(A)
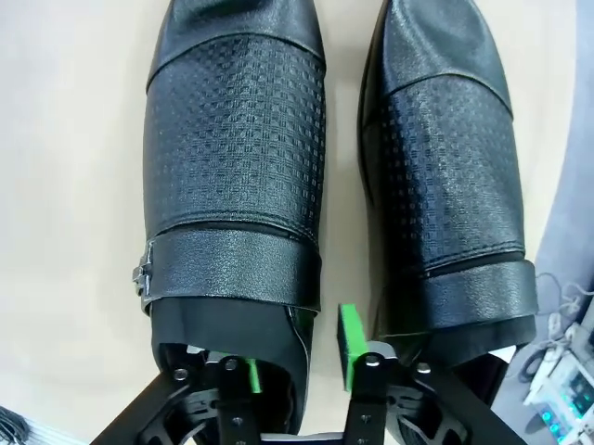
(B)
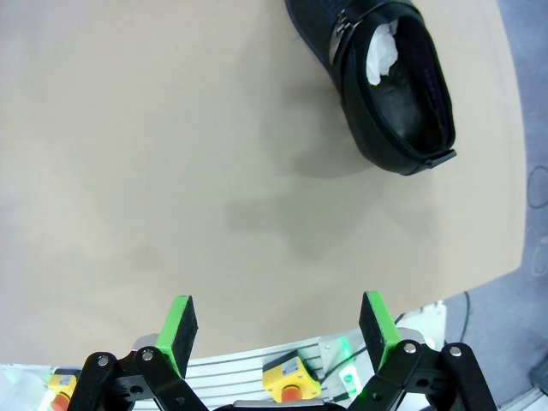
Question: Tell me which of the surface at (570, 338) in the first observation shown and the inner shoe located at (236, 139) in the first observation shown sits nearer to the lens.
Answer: inner shoe located at (236, 139) in the first observation shown

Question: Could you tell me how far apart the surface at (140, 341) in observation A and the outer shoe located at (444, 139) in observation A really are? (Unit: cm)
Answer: 23.4

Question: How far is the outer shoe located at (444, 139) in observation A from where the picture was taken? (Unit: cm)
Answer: 12.4

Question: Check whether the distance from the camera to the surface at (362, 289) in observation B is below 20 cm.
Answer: no

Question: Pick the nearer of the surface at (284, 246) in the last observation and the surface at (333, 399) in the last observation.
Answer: surface at (284, 246) in the last observation

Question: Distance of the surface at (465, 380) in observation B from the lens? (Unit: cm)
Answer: 7.0

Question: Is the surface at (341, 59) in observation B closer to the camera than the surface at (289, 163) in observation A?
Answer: no

